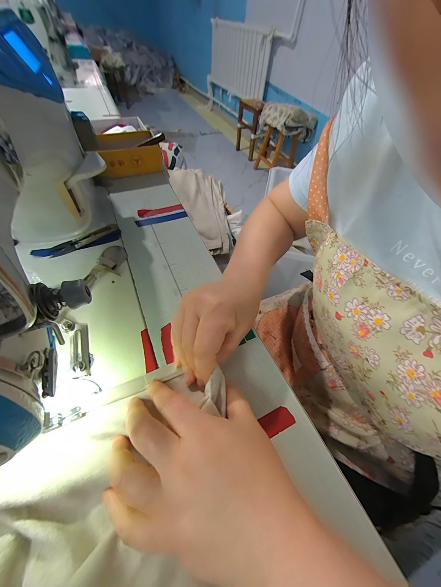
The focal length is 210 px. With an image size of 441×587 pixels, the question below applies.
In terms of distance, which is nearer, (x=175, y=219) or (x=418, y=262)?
(x=418, y=262)

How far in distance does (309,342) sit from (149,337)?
26.6cm

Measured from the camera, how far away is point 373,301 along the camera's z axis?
0.204 meters

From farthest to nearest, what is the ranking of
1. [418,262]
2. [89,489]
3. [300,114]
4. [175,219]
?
[300,114]
[175,219]
[418,262]
[89,489]

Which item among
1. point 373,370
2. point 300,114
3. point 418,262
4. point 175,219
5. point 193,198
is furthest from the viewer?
point 300,114

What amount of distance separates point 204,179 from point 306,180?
2.016 feet

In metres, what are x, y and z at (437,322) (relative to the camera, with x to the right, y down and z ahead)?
(0.163, 0.022, 0.160)

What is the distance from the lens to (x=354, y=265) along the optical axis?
8.53 inches

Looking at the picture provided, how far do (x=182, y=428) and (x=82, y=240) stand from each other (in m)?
0.310

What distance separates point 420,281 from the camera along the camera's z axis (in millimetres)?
191

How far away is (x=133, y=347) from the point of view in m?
0.245

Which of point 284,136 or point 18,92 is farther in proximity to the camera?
point 284,136

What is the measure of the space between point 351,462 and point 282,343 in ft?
0.624

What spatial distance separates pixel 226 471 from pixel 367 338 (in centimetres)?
17.5

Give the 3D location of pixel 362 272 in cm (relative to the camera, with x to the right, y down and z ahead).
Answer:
(14.0, -2.1, 21.0)

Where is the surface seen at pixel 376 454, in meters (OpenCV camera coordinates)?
(0.193, 0.201, 0.265)

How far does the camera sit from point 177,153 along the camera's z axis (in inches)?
44.63

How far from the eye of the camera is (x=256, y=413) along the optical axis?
8.26 inches

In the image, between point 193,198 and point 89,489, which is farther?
point 193,198

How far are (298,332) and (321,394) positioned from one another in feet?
0.356

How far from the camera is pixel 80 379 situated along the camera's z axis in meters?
0.213

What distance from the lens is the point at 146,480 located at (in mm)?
145

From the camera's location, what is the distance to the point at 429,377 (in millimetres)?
169
